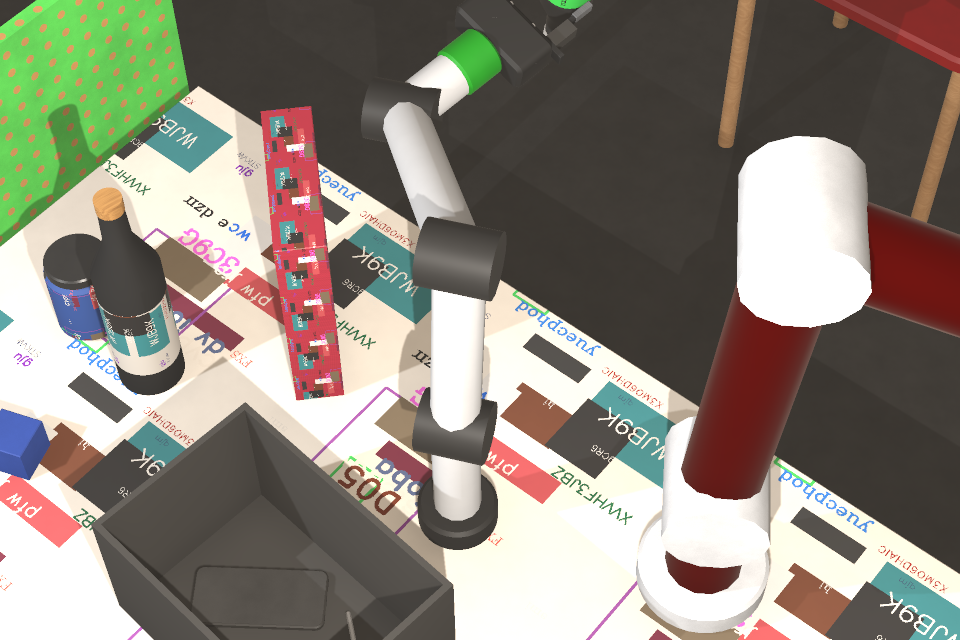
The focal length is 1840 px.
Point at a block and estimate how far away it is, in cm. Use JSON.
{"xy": [21, 444], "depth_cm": 199.5}
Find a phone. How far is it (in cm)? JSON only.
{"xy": [260, 598], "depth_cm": 192.6}
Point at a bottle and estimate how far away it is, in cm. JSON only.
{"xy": [134, 302], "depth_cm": 195.3}
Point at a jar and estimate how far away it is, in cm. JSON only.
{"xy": [74, 286], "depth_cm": 205.2}
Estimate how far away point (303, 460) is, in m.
1.84
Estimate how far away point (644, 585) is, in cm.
191.0
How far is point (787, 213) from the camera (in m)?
1.43
